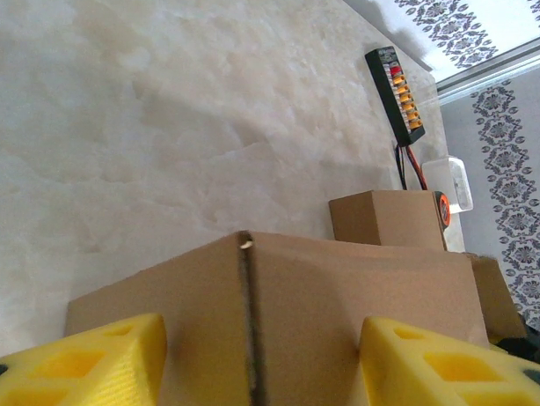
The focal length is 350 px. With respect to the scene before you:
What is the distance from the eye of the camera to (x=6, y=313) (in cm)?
16.3

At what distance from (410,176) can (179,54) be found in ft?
1.23

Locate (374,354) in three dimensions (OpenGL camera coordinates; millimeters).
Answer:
(26, -37, -85)

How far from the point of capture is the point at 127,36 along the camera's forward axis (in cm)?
24.0

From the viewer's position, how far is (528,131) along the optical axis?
64.0cm

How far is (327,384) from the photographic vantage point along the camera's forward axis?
85mm

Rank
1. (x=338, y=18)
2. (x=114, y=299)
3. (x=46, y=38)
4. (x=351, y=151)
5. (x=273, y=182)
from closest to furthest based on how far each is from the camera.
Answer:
(x=114, y=299) < (x=46, y=38) < (x=273, y=182) < (x=351, y=151) < (x=338, y=18)

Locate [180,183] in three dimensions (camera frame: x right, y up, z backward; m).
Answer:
(-0.064, 0.014, -0.246)

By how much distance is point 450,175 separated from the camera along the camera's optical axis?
1.708 ft

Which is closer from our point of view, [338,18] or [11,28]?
[11,28]

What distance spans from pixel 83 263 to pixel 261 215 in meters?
0.14

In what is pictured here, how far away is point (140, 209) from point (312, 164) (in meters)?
0.19

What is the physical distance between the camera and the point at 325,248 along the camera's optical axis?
0.10m

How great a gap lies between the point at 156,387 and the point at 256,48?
1.033 ft

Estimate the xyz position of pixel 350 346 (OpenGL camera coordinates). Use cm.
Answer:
(2.2, -4.0, -9.5)

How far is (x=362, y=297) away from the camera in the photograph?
0.351ft

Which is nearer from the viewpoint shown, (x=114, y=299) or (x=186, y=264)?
(x=186, y=264)

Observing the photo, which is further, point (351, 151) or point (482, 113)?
point (482, 113)

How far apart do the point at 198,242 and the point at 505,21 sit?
647 mm

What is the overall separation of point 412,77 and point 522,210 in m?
0.31

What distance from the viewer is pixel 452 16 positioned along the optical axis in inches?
22.18

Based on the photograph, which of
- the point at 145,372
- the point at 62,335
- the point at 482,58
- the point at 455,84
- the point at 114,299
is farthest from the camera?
the point at 455,84

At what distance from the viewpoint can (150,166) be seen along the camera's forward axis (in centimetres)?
23.3
